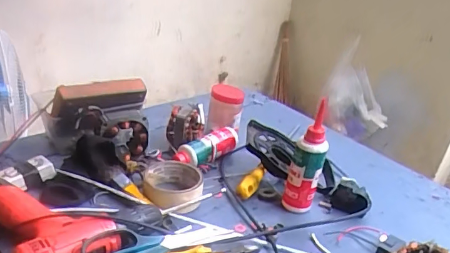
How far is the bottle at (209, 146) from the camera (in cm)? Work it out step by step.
Edges: (173, 159), (235, 130)
Physical size ≈ 11.1 cm
Apparent size = sqrt((235 - 173)^2 + (159 - 130)^2) = 68 px
Focal length ≈ 450 px
Distance = focal length * physical size / apparent size = 450 * 11.1 / 68 = 73.5 cm
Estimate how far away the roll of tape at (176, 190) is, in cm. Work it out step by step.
Edges: (142, 186), (203, 186)
Physical size ≈ 8.6 cm
Apparent size = 203 - 142 = 61 px
Distance = focal length * physical size / apparent size = 450 * 8.6 / 61 = 63.4 cm
